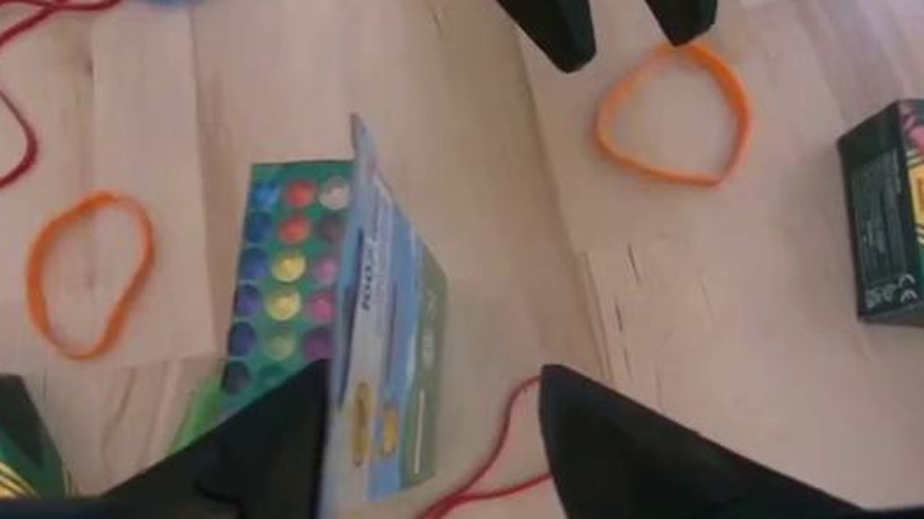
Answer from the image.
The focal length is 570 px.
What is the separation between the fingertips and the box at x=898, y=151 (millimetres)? Something like 184 mm.
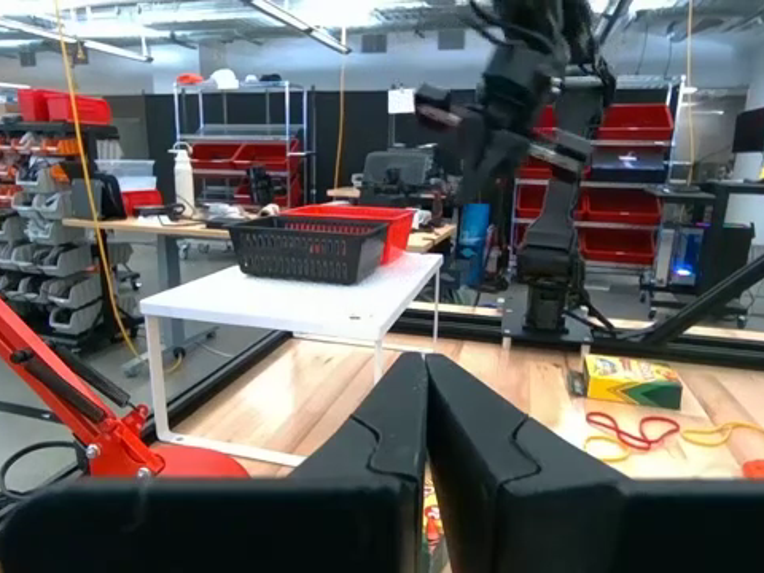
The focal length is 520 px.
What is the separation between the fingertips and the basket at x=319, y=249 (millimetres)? Something like 408 mm.
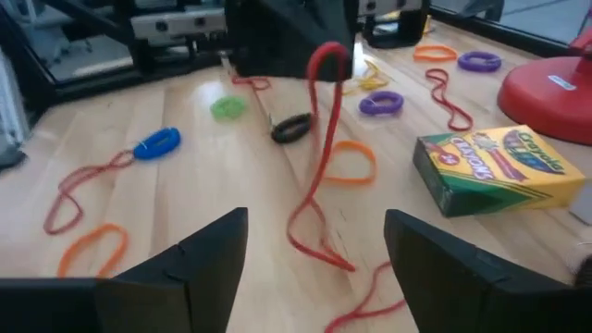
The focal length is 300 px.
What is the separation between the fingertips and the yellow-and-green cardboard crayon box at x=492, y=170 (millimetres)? Something like 185 mm.
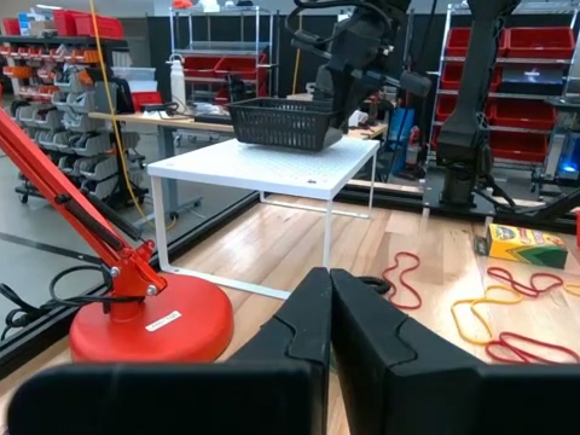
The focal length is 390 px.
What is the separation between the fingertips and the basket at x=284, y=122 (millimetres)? Something like 405 mm.
